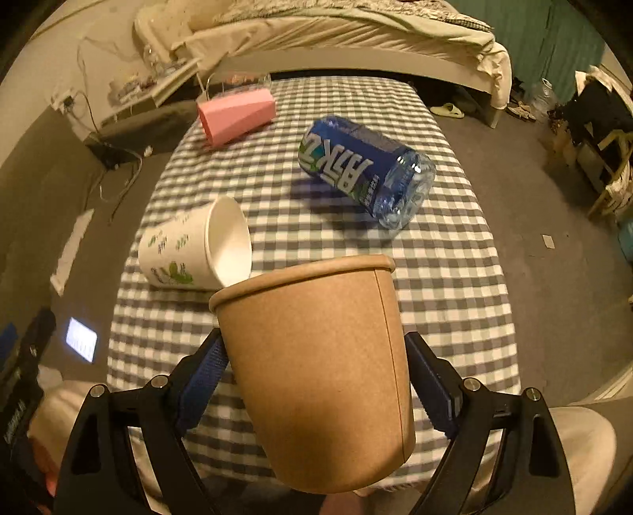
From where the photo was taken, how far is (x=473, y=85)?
2.931 ft

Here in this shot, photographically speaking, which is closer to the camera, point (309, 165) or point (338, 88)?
point (309, 165)

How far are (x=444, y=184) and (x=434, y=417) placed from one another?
24.0 centimetres

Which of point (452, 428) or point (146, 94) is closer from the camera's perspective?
point (452, 428)

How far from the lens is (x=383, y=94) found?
0.330 m

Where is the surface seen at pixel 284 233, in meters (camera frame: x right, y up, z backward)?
(-0.029, 0.029, -0.217)

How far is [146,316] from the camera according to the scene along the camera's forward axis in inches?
7.45

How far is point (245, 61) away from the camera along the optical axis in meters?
0.939

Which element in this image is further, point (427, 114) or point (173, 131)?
point (173, 131)

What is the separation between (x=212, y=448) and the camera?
13.9 cm

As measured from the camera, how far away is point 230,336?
91 millimetres

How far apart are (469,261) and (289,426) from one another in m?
0.200

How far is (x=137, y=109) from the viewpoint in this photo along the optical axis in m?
0.660

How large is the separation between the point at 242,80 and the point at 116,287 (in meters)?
0.532

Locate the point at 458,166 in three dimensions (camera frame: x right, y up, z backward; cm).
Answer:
(17.4, 12.2, -24.6)

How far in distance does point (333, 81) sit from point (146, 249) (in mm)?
417

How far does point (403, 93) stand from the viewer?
1.094ft

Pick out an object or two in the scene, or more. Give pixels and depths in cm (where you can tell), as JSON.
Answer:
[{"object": "checkered table", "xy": [455, 285], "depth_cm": 18.4}, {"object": "brown paper cup", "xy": [321, 369], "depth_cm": 7.9}, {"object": "blue-labelled water bottle", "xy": [364, 170]}]
